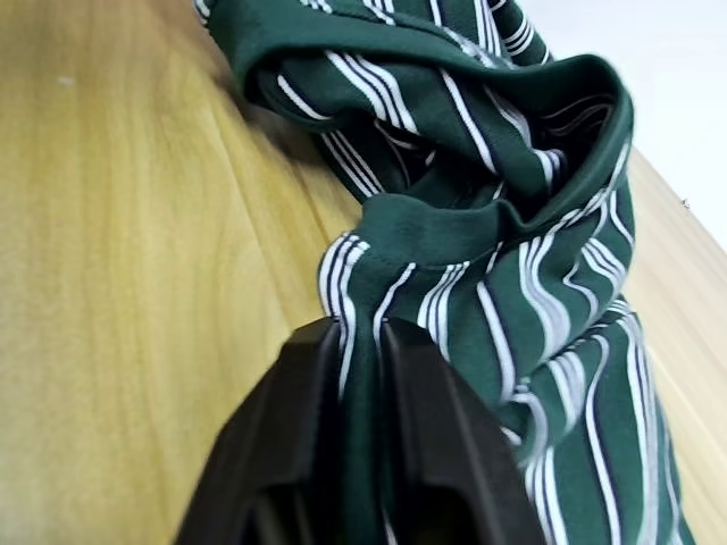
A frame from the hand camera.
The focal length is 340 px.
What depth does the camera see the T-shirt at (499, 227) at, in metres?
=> 0.119 metres
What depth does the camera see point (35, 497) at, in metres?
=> 0.062 metres
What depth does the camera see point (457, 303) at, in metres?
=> 0.111 metres
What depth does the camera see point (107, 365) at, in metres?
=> 0.076 metres
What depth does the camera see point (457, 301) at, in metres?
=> 0.111 metres
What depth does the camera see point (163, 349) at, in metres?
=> 0.085 metres
